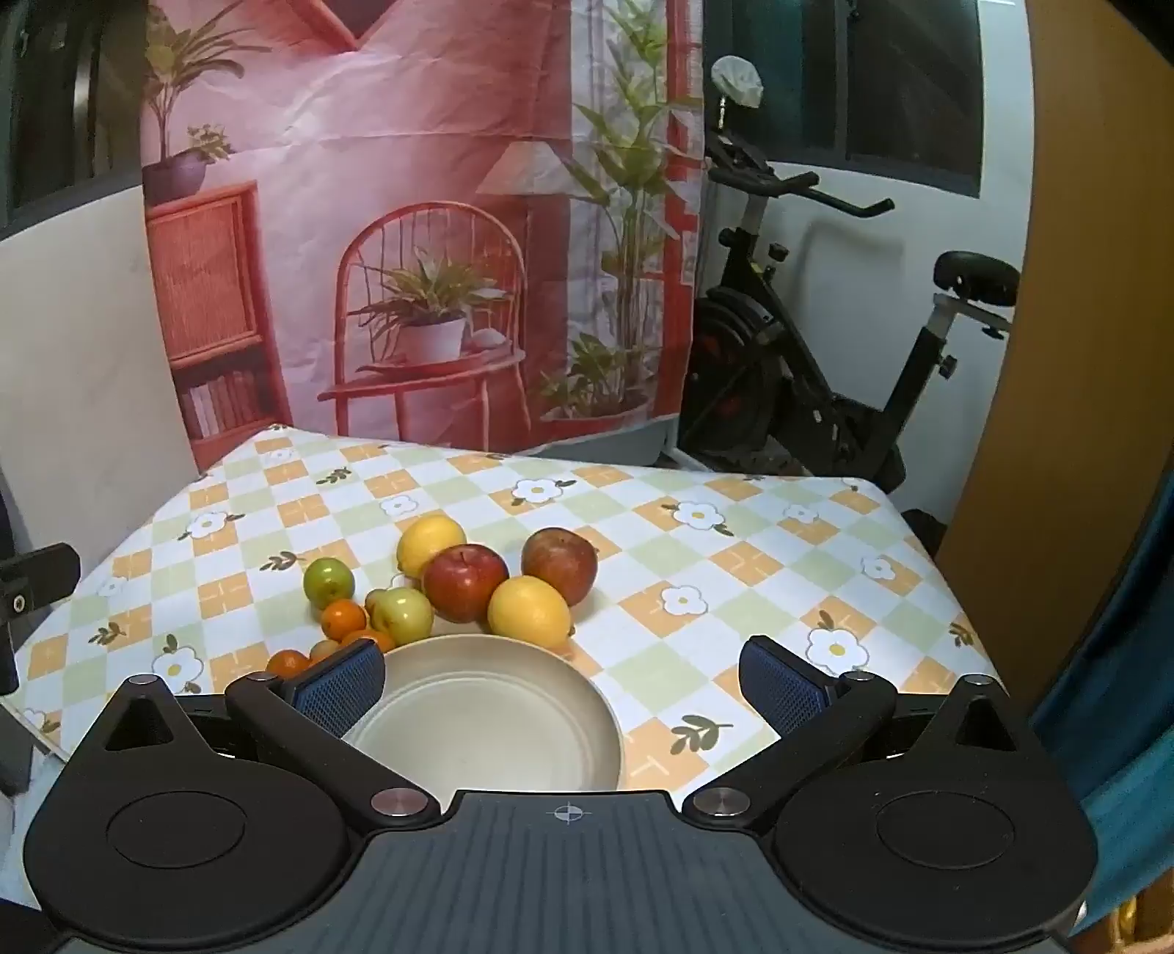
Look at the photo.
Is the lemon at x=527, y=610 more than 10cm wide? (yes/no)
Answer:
No.
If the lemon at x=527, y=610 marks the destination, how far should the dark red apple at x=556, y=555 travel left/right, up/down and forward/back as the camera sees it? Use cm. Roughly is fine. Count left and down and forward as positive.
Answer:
2, 4, -4
